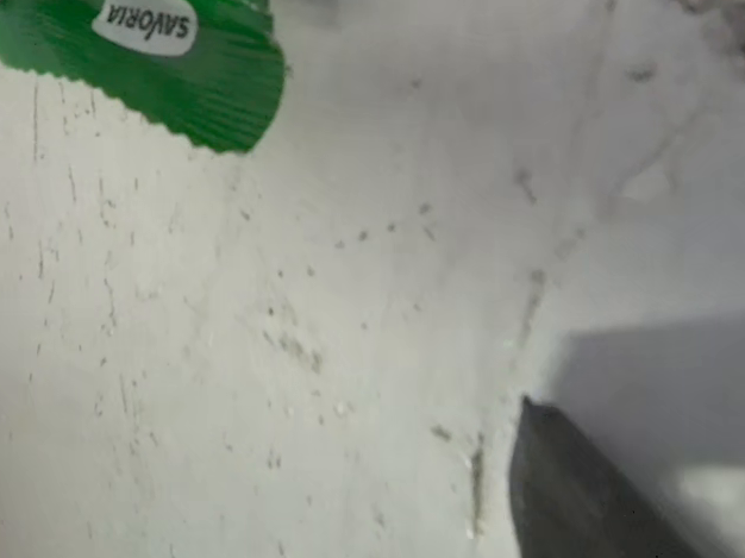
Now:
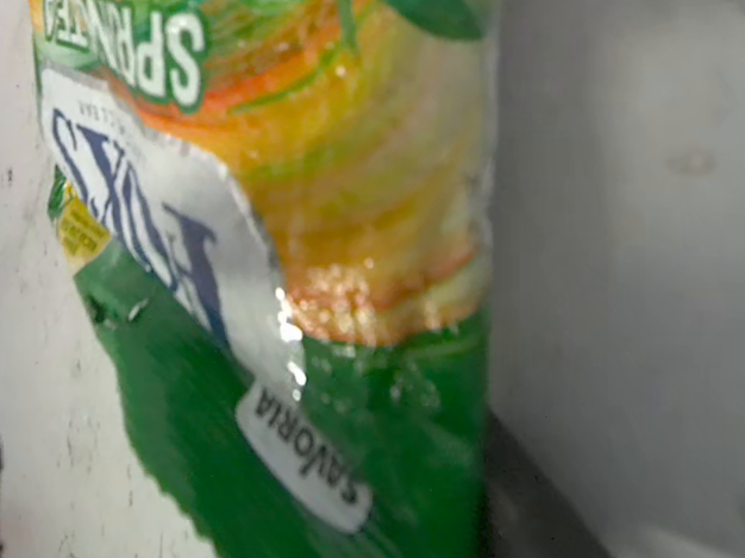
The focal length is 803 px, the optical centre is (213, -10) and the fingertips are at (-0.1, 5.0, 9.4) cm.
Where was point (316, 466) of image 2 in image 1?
[156, 29]
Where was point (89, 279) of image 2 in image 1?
out of view
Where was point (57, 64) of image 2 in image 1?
out of view
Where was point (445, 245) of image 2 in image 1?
out of view
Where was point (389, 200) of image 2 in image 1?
out of view
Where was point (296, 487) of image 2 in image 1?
[145, 47]
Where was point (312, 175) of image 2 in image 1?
out of view
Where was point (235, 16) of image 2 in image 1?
out of view
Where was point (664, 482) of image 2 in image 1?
out of view
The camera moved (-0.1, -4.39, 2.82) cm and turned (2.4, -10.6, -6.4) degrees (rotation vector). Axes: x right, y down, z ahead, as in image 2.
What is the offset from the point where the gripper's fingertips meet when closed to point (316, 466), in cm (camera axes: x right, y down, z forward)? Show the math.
Match in image 1: (156, 29)
Lens distortion: small
With the camera's turn undone = (156, 29) rotated by (-2.4, 10.6, 6.4) degrees = (299, 65)
Parallax in y = 65 - 466 = -401 px
Pixels from centre = 65 - (-10) = 75 px
Depth = (focal length × move down - pixels from centre × move ahead) / parallax = (803 × (-4.39) - 75 × 2.82) / (-401) = (-3525.17 - 211.5) / (-401) = -3736.67 / (-401) = 9.3 cm
Right of the camera ≈ 1.2 cm
Down from the camera ≈ 5.2 cm
Offset = (right, down, depth) - fingertips = (1.2, 5.2, 9.3) - (-0.1, 5.0, 9.4) = (1.3, 0.2, -0.1) cm
Between the fingers? yes
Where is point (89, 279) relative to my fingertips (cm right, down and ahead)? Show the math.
Match in image 1: out of view, so can't triangulate
Depth ≈ 14.9 cm
Right of the camera ≈ -2.3 cm
Down from the camera ≈ 5.0 cm
Offset = (right, down, depth) - fingertips = (-2.3, 5.0, 14.9) - (-0.1, 5.0, 9.4) = (-2.2, 0.0, 5.5) cm
Between the fingers? no
